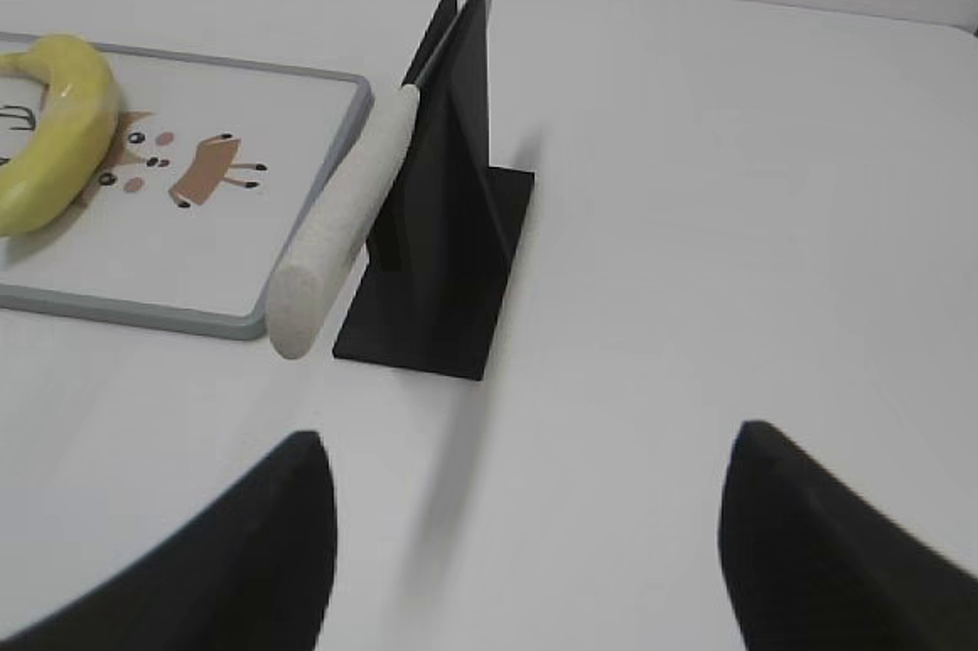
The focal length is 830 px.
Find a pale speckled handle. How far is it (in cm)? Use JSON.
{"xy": [316, 263], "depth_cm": 26.1}
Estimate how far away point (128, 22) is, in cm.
59.5
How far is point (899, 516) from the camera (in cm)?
38.1
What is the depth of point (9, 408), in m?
0.396
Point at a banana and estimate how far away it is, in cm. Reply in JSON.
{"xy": [42, 179], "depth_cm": 44.4}
